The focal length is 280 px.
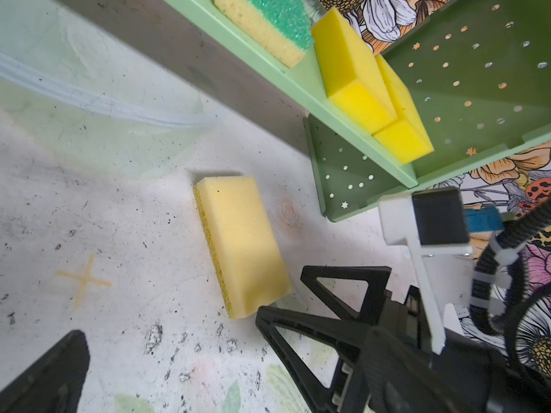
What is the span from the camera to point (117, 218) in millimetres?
195

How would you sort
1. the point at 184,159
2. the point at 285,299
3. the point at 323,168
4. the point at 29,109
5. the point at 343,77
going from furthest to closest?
1. the point at 323,168
2. the point at 285,299
3. the point at 184,159
4. the point at 343,77
5. the point at 29,109

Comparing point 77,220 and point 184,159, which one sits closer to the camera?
point 77,220

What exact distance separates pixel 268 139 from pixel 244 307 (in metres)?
0.23

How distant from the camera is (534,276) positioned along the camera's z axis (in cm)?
73.2

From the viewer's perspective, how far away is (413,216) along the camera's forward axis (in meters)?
0.20

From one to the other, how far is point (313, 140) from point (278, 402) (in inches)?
13.72

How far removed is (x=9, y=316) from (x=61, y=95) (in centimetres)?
14.7

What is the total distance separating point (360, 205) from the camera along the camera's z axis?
0.39 metres

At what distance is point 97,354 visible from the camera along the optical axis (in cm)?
16.1

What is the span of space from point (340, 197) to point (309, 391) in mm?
270

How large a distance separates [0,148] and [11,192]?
0.092ft

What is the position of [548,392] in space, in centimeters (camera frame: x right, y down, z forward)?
(14.4, 9.3, 19.0)

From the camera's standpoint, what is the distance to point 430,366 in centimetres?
19.8

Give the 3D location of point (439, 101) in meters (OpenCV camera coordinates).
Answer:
(0.190, -0.119, 0.368)

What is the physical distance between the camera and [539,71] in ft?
1.02

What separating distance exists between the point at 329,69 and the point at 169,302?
21.4 centimetres

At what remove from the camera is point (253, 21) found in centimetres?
16.1

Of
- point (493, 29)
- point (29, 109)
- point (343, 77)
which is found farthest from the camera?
point (493, 29)

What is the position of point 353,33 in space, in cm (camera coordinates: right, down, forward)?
(6.8, -14.8, 26.4)

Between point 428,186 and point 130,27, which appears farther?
point 428,186

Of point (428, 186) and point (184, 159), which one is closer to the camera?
point (184, 159)

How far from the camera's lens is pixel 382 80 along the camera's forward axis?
278mm
